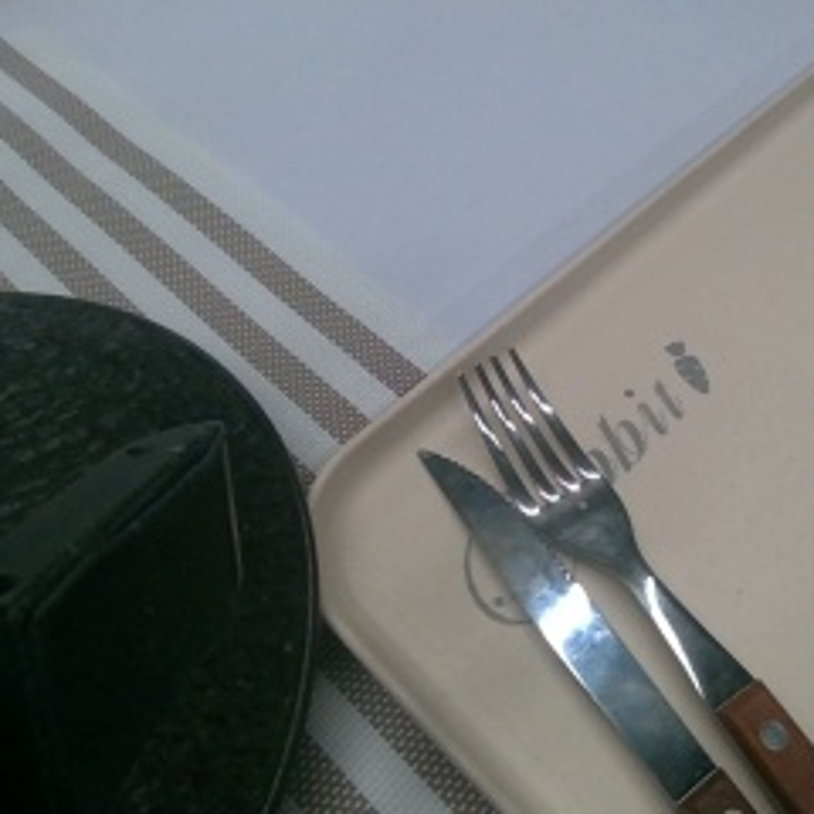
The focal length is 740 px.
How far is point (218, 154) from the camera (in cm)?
28.2
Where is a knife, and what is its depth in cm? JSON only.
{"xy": [574, 632], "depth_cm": 18.0}
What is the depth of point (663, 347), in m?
0.229
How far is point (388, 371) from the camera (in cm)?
22.7
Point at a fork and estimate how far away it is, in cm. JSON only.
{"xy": [561, 490], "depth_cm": 20.3}
